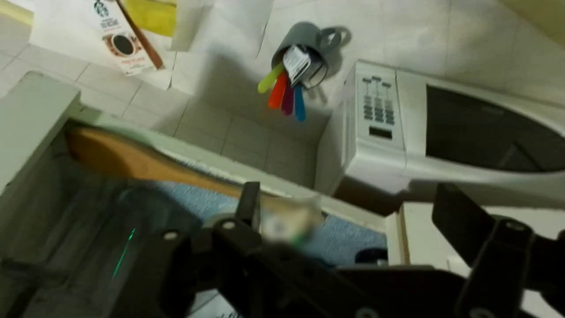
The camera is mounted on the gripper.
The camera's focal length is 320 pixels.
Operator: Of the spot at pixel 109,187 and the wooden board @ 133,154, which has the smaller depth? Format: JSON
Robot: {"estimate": "wooden board @ 133,154"}
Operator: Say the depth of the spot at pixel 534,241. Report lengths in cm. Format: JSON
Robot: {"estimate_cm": 11.0}
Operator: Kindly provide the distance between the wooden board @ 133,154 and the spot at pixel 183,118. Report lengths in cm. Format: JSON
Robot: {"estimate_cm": 39.1}
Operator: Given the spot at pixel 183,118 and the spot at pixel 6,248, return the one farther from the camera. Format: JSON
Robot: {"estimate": "spot at pixel 183,118"}
